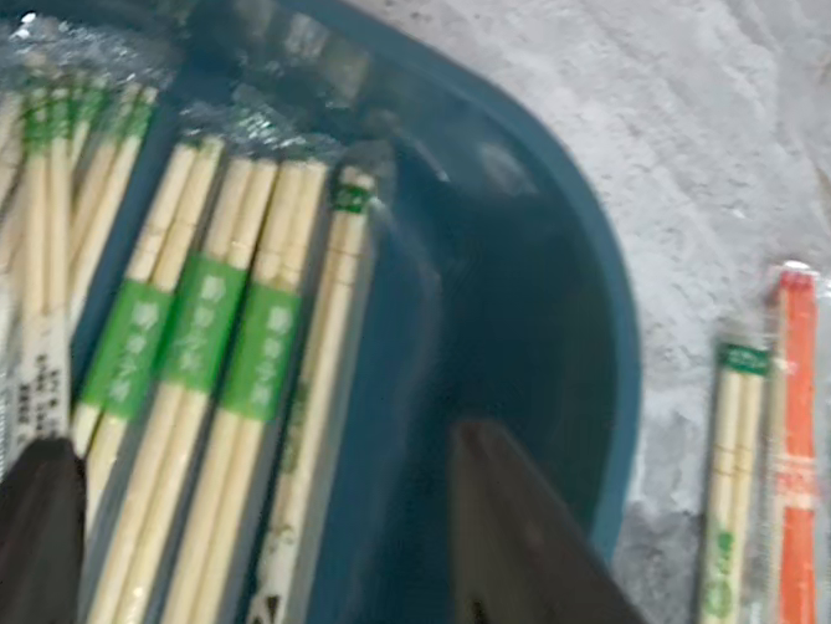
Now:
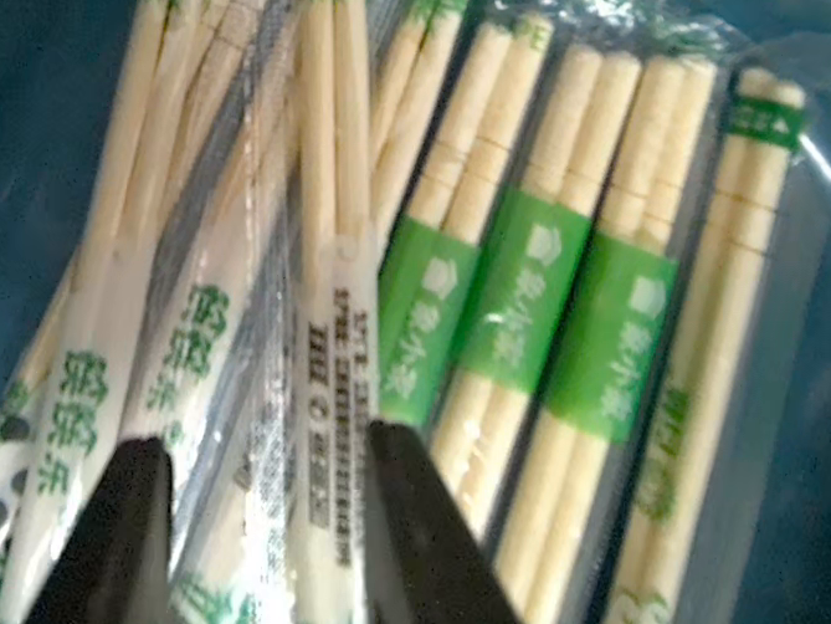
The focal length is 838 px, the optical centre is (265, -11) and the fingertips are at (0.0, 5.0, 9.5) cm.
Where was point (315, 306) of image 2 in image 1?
[23, 368]
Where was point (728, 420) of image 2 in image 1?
[330, 401]
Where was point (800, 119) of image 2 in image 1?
[369, 196]
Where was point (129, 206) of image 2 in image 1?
out of view
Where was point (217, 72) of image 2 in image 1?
out of view
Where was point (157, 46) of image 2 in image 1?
out of view
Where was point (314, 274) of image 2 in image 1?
[24, 345]
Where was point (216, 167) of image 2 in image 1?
out of view
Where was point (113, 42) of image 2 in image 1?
out of view
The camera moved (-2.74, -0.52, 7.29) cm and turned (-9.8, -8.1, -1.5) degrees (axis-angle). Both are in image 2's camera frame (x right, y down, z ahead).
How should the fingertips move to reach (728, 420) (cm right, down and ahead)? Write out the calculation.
In image 1: (330, 401)
Lens distortion: small
Without the rotation = (330, 401) rotated by (9.8, 8.1, 1.5) degrees = (435, 244)
Disparity in x = 435 - 728 = -293 px
Pixels from centre = 435 - 265 = 170 px
Depth = (focal length × move right - pixels from centre × move ahead) / disparity = (838 × (-2.74) - 170 × 7.29) / (-293) = (-2296.12 - 1239.3) / (-293) = -3535.42 / (-293) = 12.1 cm
Right of the camera ≈ 6.7 cm
Down from the camera ≈ 5.8 cm
Offset = (right, down, depth) - fingertips = (6.7, 5.8, 12.1) - (0.0, 5.0, 9.5) = (6.7, 0.8, 2.6) cm
Between the fingers? no
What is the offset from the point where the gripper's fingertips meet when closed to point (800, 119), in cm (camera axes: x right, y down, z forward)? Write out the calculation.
In image 1: (369, 196)
Lens distortion: small
Without the rotation = (369, 196) rotated by (9.8, 8.1, 1.5) degrees = (484, 56)
Disparity in x = 484 - 800 = -316 px
Pixels from centre = 484 - 265 = 219 px
Depth = (focal length × move right - pixels from centre × move ahead) / disparity = (838 × (-2.74) - 219 × 7.29) / (-316) = (-2296.12 - 1596.51) / (-316) = -3892.63 / (-316) = 12.3 cm
Right of the camera = (x - centre x) × depth / focal length = (800 - 265) × 12.3 / 838 = 7.9 cm
Down from the camera = (y - centre y) × depth / focal length = (119 - (-11)) × 12.3 / 838 = 1.9 cm
Offset = (right, down, depth) - fingertips = (7.9, 1.9, 12.3) - (0.0, 5.0, 9.5) = (7.9, -3.1, 2.8) cm
Between the fingers? no
